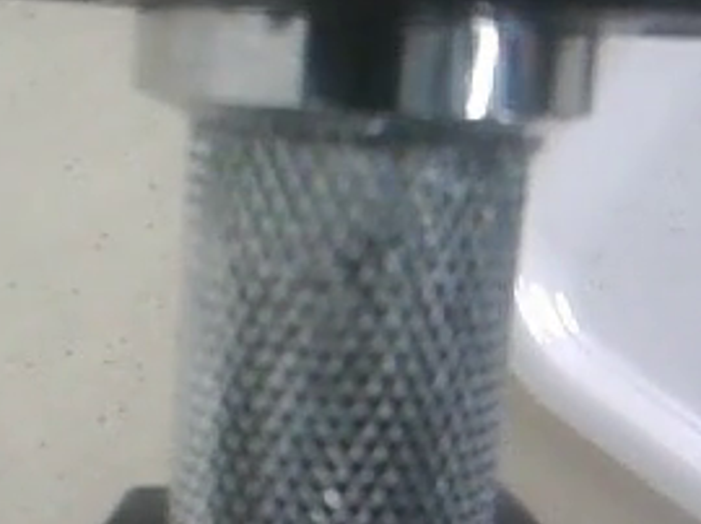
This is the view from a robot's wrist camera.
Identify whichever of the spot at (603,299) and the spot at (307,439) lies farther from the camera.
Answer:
the spot at (603,299)
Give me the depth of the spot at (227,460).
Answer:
9.1 centimeters
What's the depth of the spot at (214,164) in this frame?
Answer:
8.9 centimeters
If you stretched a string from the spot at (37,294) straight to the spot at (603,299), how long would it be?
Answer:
10.7 centimeters
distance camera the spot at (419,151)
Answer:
8.5 centimeters
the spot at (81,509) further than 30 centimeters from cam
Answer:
no
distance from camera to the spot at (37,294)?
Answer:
23.9 centimeters
